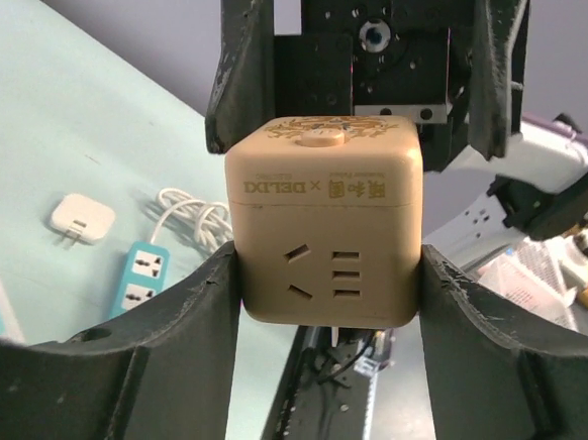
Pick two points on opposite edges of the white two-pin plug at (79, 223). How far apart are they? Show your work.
Real size ~ 6.0 cm
Edge pixels: (72, 240), (91, 198)
Apparent size = sqrt((91 - 72)**2 + (240 - 198)**2) = 46 px
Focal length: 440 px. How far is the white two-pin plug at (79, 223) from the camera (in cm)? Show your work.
Depth = focal length * real size / apparent size = 440 * 6.0 / 46 = 57.4 cm
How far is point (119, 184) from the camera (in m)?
0.635
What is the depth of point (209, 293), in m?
0.097
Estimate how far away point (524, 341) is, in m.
0.065
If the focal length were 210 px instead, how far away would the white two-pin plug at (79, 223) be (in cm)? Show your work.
Depth = focal length * real size / apparent size = 210 * 6.0 / 46 = 27.4 cm
